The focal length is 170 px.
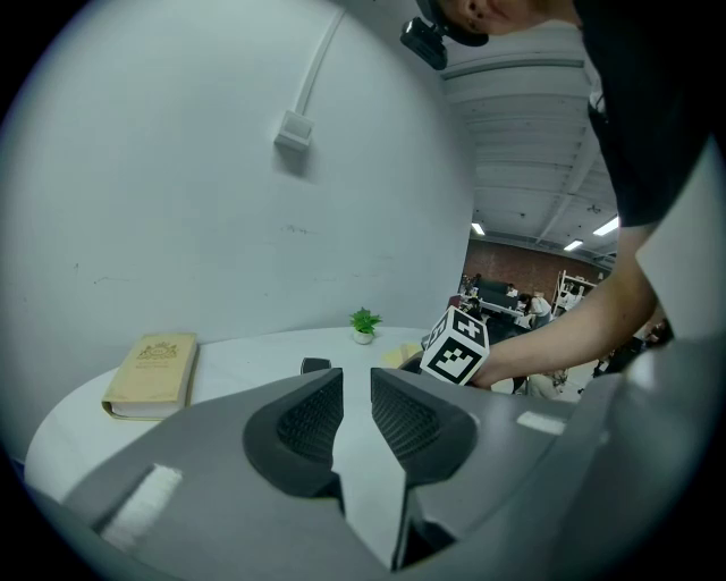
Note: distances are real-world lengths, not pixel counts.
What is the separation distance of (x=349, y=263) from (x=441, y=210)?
0.883m

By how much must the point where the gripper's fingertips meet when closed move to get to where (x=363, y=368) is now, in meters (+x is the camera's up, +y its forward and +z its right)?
(-0.154, 0.303, 0.004)

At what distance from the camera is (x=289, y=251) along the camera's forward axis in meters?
0.466

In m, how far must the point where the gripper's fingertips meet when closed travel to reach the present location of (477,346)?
0.147

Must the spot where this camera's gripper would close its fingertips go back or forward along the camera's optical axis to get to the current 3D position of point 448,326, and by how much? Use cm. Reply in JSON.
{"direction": "forward", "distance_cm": 8.1}

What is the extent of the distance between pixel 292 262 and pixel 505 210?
4.726 m

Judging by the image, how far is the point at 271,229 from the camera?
41.6 cm

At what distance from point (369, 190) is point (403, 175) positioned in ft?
0.842

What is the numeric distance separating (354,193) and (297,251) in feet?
0.952

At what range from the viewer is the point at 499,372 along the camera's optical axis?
0.646 ft

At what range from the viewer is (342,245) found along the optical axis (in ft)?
1.927

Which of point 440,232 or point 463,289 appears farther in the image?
point 463,289

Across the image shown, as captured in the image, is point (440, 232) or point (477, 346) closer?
point (477, 346)

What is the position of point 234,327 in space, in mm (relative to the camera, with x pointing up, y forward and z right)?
(-110, 404, -342)

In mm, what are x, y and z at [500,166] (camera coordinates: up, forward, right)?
(1671, 1650, 1956)

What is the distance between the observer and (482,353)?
170 mm

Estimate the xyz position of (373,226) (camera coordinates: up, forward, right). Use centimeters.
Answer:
(24.7, 66.8, 6.1)

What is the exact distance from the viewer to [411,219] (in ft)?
2.744

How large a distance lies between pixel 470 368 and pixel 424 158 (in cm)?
106.6

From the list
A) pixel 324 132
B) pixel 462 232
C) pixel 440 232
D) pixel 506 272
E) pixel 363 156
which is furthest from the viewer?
pixel 506 272

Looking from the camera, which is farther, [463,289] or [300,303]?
[463,289]

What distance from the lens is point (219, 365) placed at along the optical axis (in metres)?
0.305

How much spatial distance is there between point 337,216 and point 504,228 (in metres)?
5.675

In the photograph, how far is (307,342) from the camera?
1.584 ft

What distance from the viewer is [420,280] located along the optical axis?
107.5 centimetres

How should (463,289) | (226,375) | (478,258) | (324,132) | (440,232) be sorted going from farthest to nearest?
(478,258) > (463,289) > (440,232) > (324,132) > (226,375)

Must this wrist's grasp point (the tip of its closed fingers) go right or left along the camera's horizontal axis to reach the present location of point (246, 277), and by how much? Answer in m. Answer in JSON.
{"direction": "left", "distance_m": 0.301}
